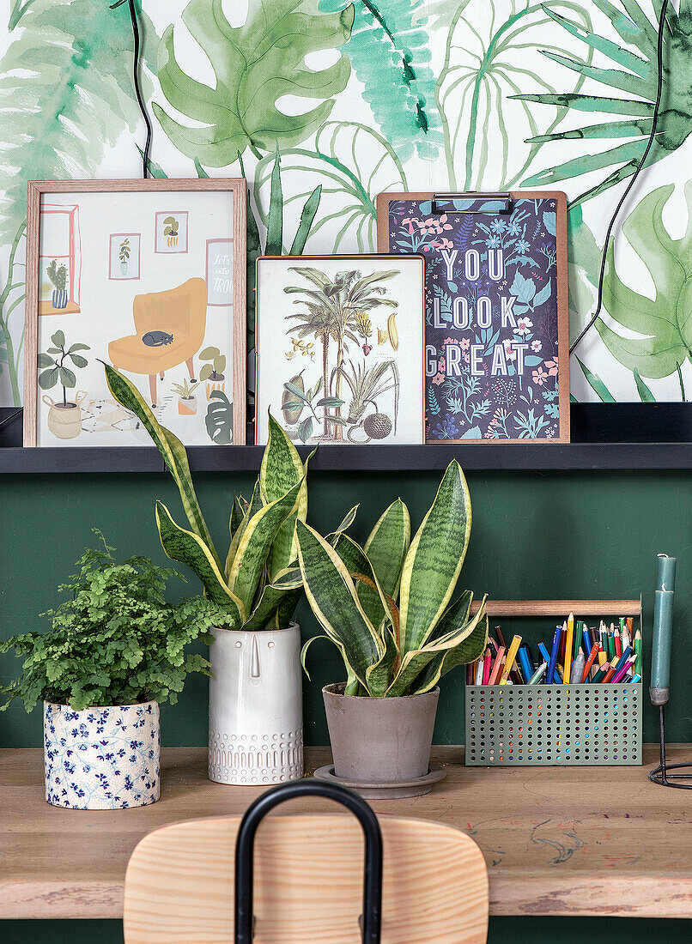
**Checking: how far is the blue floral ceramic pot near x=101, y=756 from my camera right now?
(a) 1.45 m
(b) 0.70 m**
(a)

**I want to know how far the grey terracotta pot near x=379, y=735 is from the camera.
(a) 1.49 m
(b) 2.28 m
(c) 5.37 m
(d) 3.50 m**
(a)

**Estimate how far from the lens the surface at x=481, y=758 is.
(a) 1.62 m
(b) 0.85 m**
(a)

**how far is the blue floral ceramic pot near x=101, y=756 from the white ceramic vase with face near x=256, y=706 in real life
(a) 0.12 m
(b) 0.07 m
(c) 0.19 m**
(c)

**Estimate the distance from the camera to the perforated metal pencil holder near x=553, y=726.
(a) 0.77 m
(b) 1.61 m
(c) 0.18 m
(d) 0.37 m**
(b)

